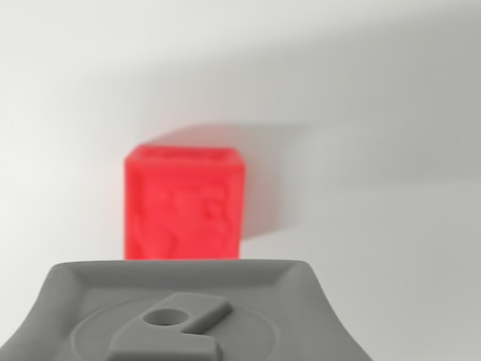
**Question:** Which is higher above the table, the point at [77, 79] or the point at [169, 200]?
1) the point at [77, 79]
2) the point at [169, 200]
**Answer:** 2) the point at [169, 200]

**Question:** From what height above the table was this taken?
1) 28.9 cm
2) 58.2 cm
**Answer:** 1) 28.9 cm

